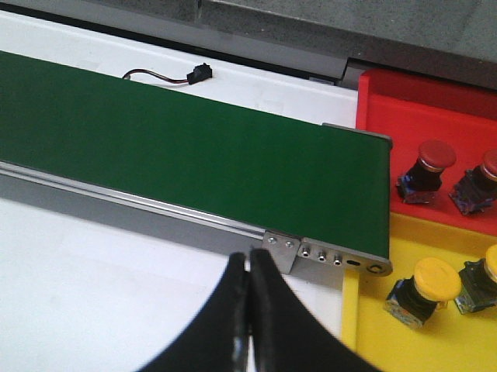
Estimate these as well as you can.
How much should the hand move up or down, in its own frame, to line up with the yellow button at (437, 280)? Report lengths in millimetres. down: 117 millimetres
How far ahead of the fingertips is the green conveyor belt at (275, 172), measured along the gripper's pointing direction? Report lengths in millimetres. about 259 millimetres
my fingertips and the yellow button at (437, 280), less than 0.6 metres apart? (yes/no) yes
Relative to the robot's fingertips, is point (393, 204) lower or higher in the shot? higher
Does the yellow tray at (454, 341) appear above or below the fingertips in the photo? below
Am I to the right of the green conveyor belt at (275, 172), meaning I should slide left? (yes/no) no
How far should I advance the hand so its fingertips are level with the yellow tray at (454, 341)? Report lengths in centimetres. about 18.5 centimetres
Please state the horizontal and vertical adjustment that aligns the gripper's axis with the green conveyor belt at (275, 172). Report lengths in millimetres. right: 24 millimetres, down: 58 millimetres
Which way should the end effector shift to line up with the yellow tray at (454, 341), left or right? right
